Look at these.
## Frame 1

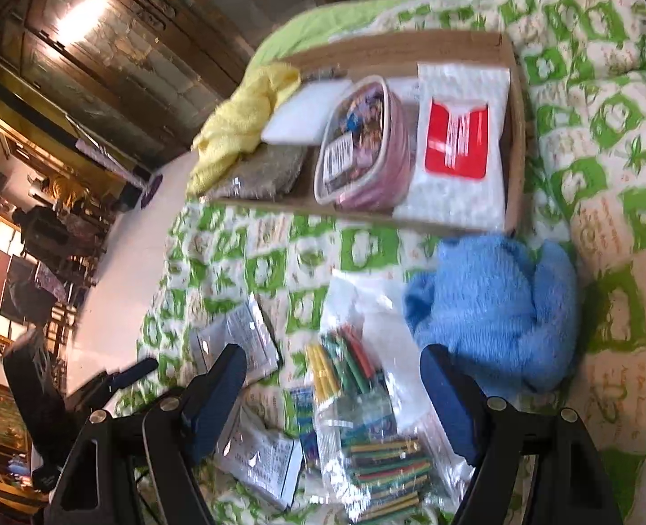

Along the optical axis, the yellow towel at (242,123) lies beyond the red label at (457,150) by 0.09 m.
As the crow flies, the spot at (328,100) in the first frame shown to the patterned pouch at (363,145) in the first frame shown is 0.08 m.
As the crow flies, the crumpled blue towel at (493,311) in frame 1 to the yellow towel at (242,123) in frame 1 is 0.26 m.
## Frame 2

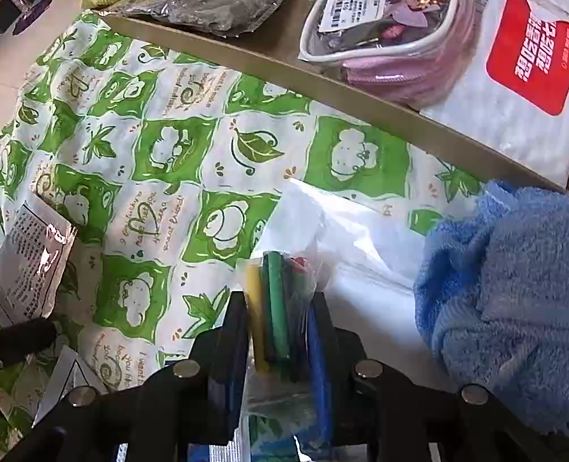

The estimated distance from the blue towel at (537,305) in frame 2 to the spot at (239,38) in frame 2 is 0.17 m.
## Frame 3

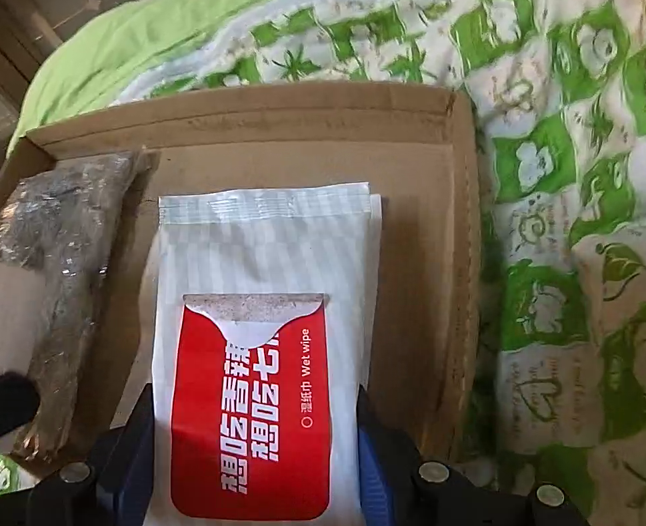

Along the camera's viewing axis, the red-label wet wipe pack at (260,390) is 0.10 m out.
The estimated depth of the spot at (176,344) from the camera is 0.10 m.
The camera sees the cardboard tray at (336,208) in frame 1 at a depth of 0.18 m.
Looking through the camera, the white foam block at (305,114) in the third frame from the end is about 0.22 m away.
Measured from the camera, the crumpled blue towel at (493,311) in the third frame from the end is 0.09 m away.
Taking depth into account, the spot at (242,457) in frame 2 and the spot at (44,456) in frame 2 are 0.08 m apart.
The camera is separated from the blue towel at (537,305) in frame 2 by 0.07 m.
